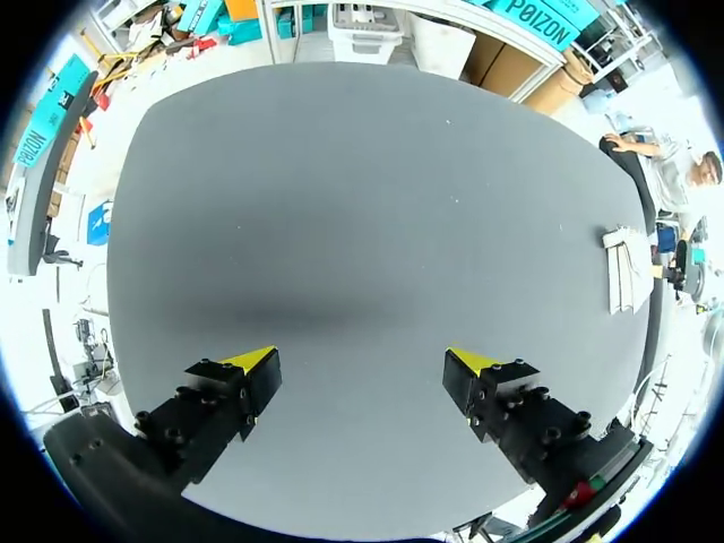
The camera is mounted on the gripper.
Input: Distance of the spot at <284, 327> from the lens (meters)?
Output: 0.192
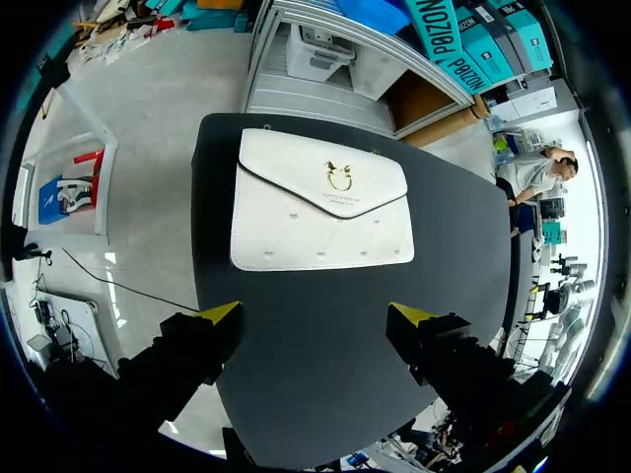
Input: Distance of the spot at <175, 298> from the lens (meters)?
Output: 0.792
